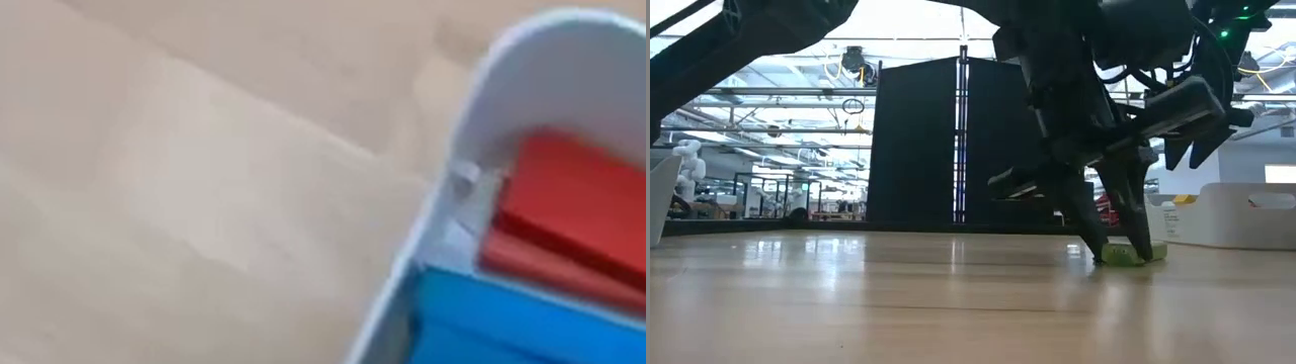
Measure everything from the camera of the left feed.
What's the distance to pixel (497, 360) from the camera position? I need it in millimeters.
roughly 170 mm
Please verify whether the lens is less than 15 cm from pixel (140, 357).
no
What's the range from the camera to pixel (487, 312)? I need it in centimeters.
roughly 19.0 cm
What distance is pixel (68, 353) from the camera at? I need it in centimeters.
roughly 22.7 cm
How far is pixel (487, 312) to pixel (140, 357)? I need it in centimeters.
roughly 9.7 cm
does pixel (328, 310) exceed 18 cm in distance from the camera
yes
